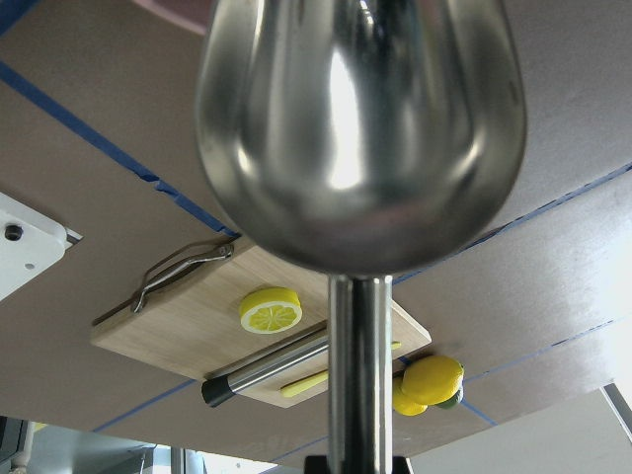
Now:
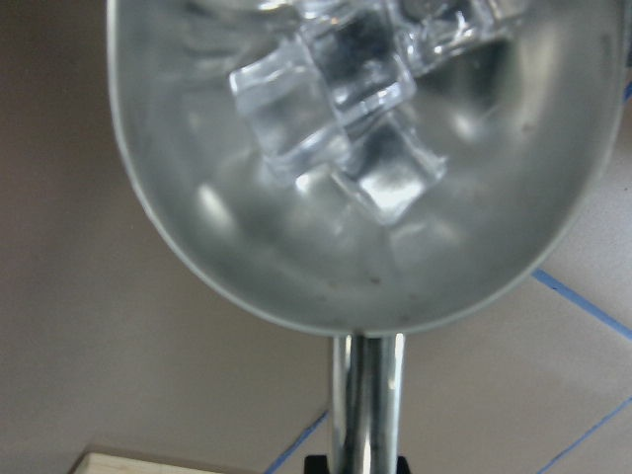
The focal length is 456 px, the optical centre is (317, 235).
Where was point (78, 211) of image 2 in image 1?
out of view
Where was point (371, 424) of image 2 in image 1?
moved
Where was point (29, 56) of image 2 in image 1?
out of view
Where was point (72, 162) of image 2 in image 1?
out of view
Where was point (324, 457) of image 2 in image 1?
on the gripper
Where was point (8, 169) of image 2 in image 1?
out of view
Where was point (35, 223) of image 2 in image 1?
out of view
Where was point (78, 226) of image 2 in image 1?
out of view
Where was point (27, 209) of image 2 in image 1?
out of view
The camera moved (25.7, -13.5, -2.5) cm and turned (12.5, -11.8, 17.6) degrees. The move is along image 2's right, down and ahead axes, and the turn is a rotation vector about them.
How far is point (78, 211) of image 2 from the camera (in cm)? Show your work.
In image 1: out of view, so can't triangulate
Depth by eye ≈ 27.8 cm
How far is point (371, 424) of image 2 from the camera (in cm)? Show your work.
In image 1: it moved, so can't triangulate
Depth by eye ≈ 11.6 cm
